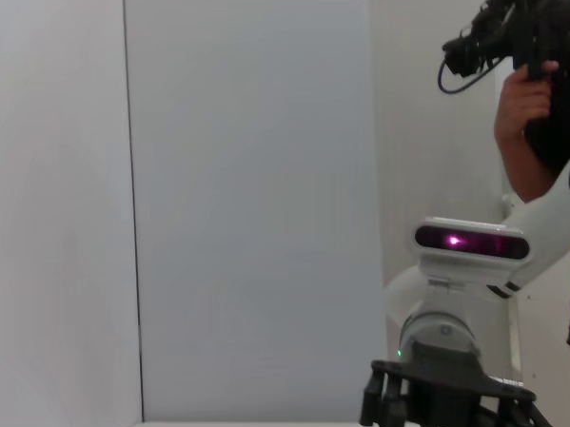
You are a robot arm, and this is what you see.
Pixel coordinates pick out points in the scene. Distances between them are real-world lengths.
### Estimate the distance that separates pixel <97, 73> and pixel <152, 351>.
~41.6 centimeters

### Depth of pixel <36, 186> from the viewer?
~66.2 centimeters

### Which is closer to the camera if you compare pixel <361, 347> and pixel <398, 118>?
pixel <361, 347>

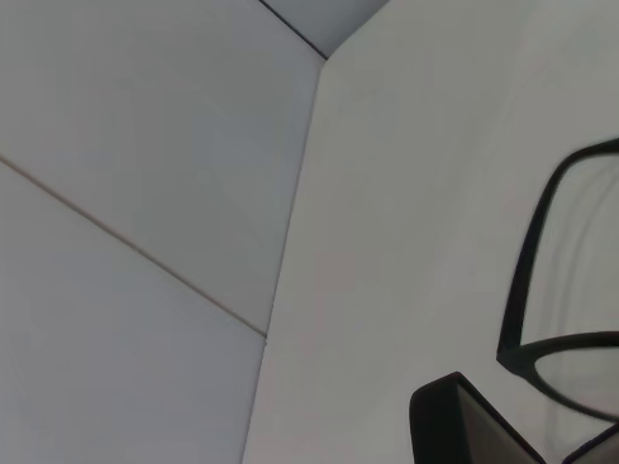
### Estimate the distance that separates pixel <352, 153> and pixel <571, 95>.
~20.6 centimeters

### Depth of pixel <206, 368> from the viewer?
~45.9 centimeters

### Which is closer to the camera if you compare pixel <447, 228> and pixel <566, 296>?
pixel <566, 296>

